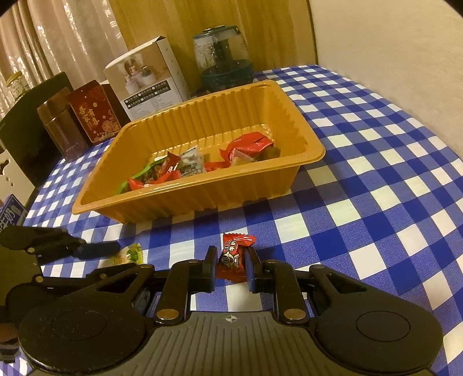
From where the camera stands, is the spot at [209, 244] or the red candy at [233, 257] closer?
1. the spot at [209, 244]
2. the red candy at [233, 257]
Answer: 2. the red candy at [233, 257]
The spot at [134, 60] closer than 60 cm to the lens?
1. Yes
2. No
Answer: 1. Yes
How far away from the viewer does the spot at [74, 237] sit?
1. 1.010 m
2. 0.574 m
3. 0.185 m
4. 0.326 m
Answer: 3. 0.185 m
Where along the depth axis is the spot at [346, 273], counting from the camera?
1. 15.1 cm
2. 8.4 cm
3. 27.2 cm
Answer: 1. 15.1 cm
